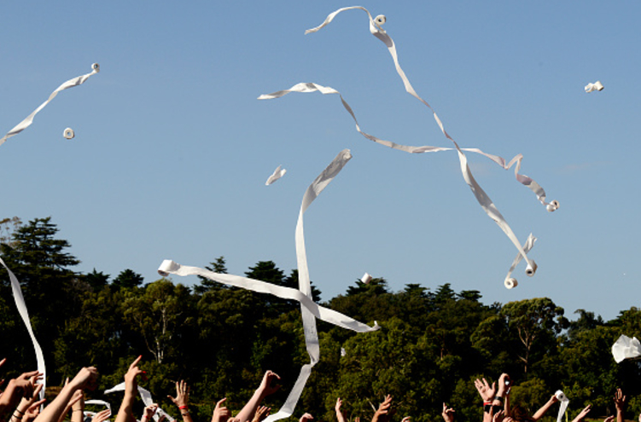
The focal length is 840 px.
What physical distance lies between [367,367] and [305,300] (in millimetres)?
58135

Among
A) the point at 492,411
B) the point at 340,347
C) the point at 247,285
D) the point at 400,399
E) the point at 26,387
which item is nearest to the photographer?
the point at 26,387

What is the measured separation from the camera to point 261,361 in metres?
77.0

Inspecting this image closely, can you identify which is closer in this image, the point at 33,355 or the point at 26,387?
the point at 26,387

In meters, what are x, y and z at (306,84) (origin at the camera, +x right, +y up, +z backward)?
(-0.12, 1.12, -7.50)

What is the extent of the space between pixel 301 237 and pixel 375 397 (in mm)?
57755

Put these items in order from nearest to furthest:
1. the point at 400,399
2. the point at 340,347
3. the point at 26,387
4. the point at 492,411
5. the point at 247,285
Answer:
the point at 26,387, the point at 247,285, the point at 492,411, the point at 400,399, the point at 340,347

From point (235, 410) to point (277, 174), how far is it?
62.9 metres

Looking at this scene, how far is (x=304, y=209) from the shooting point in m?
6.77

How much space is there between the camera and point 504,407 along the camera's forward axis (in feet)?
30.1

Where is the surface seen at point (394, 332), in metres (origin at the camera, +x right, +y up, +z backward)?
(5.67, -9.33, -64.42)

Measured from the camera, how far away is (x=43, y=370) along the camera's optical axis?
6.74m

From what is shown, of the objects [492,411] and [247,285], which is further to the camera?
[492,411]

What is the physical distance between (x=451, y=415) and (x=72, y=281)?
74263 millimetres

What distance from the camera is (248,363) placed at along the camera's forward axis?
7820cm

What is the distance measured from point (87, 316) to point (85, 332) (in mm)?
2942

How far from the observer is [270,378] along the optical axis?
7.13 metres

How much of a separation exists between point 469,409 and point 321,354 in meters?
12.8

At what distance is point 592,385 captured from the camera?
78873 millimetres

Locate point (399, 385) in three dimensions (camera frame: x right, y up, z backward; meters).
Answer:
(5.66, -12.61, -60.77)

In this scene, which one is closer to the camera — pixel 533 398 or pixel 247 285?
pixel 247 285

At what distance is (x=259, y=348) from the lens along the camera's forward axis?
78202mm

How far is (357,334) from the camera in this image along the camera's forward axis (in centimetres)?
7012
